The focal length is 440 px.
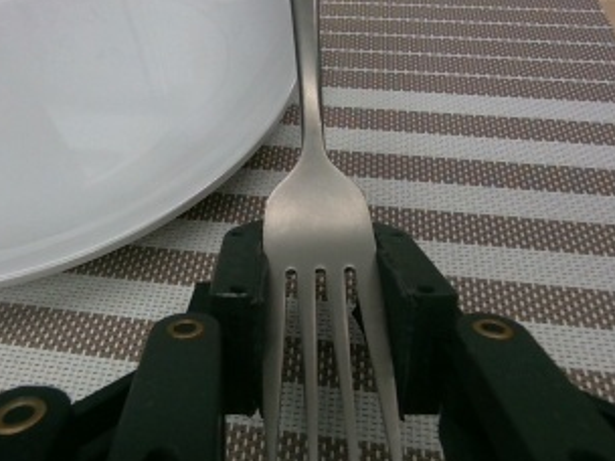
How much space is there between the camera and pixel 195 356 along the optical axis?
0.200ft

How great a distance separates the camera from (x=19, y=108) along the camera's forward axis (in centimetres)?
15.6

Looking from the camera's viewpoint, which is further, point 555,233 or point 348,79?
point 348,79

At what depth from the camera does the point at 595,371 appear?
4.37 inches

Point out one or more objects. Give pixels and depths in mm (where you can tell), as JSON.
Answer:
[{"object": "white plate", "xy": [31, 118], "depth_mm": 153}, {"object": "striped placemat", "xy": [504, 148], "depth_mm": 153}, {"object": "silver fork", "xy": [314, 205]}]

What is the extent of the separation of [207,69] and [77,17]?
7.6 cm

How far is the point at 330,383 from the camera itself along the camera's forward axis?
0.287 feet

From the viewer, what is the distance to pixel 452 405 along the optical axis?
2.74 inches

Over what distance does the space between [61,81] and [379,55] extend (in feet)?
0.417

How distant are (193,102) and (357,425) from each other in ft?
0.399

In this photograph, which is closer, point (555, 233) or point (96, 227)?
point (96, 227)

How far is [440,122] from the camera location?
16.0 centimetres

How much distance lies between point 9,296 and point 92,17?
5.30 inches

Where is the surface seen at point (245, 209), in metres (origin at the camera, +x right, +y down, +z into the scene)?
(-0.019, -0.007, 0.136)

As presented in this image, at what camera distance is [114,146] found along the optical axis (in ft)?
0.475

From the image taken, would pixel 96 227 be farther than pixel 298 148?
No

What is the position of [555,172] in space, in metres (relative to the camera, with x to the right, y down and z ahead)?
(0.080, -0.019, 0.147)

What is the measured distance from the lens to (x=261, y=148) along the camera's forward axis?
15.1cm
